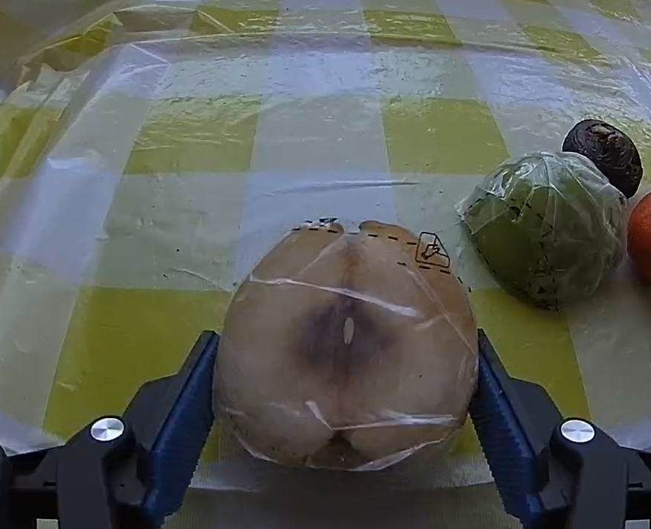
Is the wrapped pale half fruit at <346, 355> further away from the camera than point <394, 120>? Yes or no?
No
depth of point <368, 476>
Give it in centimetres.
Around 11.7 centimetres
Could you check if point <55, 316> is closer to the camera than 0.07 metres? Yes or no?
No
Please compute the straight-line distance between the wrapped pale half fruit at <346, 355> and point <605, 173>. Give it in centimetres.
Around 14.3 centimetres
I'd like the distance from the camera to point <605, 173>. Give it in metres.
Around 0.164 metres
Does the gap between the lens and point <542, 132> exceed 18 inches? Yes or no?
No
